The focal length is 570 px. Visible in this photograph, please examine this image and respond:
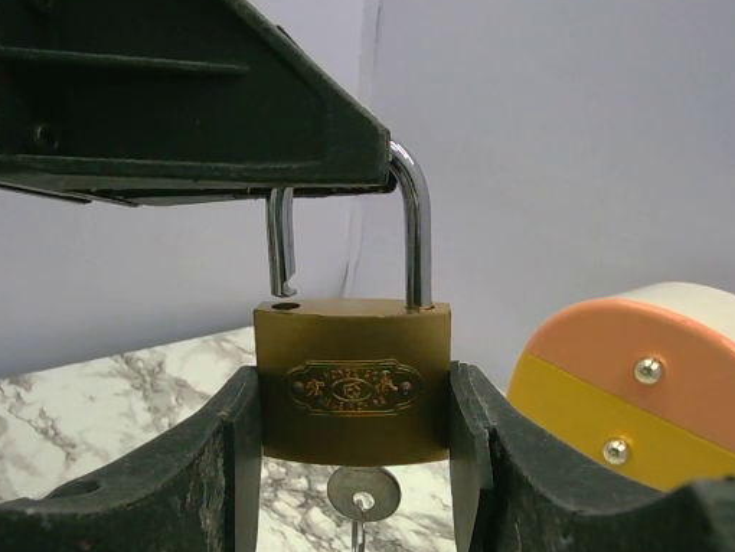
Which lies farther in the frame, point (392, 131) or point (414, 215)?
point (392, 131)

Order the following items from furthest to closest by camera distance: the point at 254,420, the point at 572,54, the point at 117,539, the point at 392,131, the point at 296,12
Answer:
the point at 392,131 > the point at 296,12 > the point at 572,54 > the point at 254,420 > the point at 117,539

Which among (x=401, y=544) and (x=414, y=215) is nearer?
(x=414, y=215)

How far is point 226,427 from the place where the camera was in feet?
0.328

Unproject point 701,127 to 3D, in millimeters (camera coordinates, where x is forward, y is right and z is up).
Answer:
(585, 349, 155)

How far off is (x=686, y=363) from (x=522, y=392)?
0.145 metres

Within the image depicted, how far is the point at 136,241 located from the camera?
0.745m

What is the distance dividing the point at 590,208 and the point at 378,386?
24.44 inches

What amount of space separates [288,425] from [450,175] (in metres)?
0.730

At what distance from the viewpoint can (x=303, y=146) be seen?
12.2cm

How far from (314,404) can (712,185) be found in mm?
601

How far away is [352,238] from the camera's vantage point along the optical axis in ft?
3.254

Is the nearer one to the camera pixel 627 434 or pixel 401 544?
pixel 627 434

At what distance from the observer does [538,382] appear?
19.56 inches

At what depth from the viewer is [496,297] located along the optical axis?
0.793m

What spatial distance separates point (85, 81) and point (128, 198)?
3.0 centimetres

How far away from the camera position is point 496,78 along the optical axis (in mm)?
753

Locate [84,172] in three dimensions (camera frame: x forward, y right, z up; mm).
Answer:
(118, -57, 21)

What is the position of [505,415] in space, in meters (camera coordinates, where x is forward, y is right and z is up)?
(0.103, 0.025, -0.026)

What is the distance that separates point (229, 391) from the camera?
0.121 meters

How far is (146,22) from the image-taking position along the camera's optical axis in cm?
12.4

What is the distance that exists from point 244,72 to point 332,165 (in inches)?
1.06

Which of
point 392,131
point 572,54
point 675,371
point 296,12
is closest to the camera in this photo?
point 675,371
